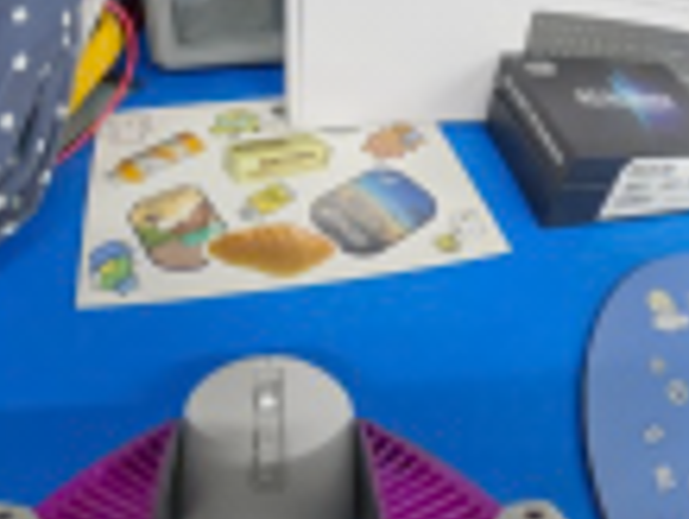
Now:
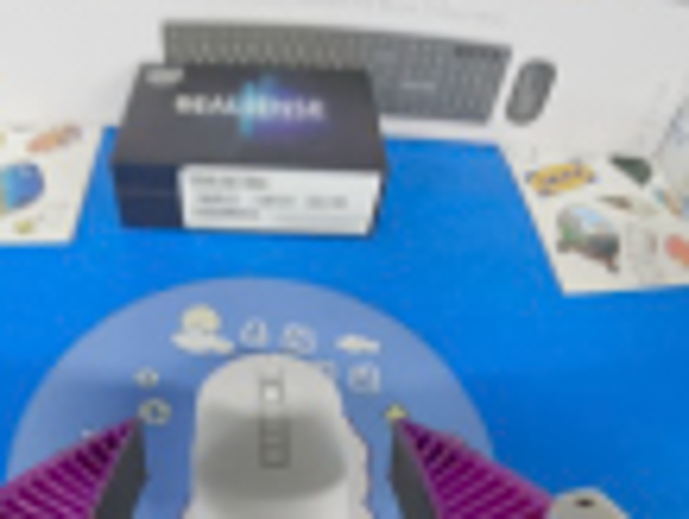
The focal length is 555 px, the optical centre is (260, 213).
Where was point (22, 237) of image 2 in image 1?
[451, 255]
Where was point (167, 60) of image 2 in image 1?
[528, 52]
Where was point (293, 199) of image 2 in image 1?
[680, 182]
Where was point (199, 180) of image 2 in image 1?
[634, 171]
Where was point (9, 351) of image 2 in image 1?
[526, 387]
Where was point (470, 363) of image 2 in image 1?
out of view
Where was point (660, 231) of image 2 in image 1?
out of view
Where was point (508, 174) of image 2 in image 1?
out of view
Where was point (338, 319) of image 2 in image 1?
out of view
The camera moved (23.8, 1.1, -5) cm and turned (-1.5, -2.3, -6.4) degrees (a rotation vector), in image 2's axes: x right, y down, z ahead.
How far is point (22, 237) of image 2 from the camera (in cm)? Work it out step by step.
Same point in image 1: (451, 255)
Lens distortion: too large to triangulate
Depth by eye ~ 30.4 cm
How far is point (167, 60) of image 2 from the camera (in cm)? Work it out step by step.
Same point in image 1: (528, 52)
Lens distortion: too large to triangulate
Depth by eye ~ 33.3 cm
